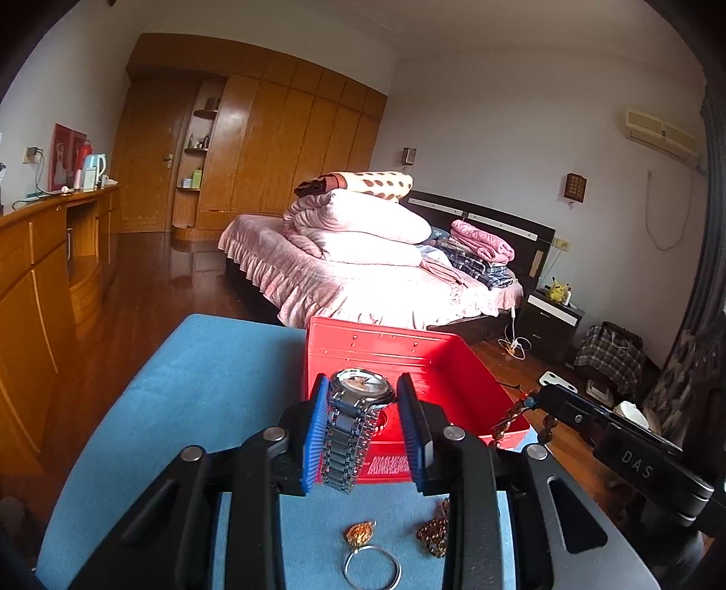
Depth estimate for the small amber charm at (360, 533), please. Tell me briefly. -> 17.5 cm.
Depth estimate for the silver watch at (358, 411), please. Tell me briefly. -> 10.7 cm.
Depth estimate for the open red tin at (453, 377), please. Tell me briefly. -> 43.6 cm.
